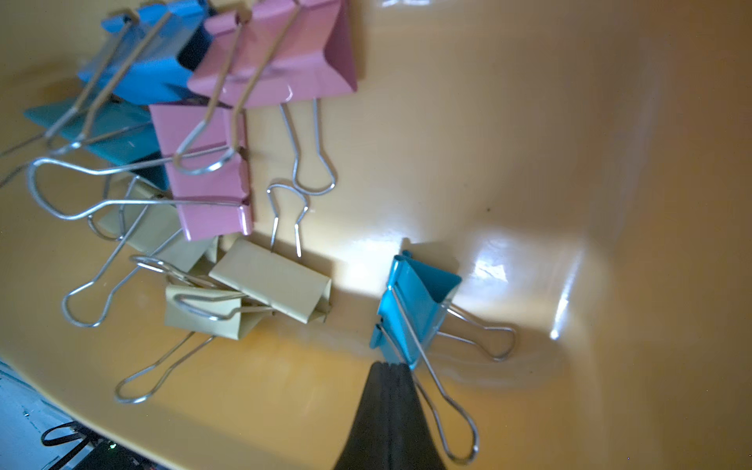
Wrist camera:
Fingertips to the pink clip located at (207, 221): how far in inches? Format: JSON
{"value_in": 3.8}
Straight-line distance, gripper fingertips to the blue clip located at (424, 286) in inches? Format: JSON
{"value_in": 1.4}
